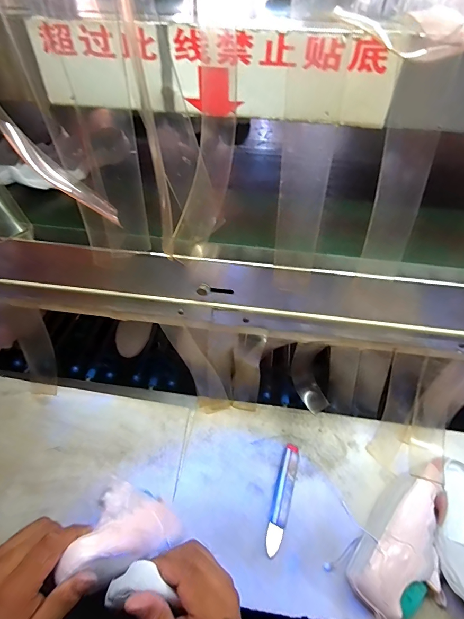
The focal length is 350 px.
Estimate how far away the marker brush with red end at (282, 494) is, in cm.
55.6
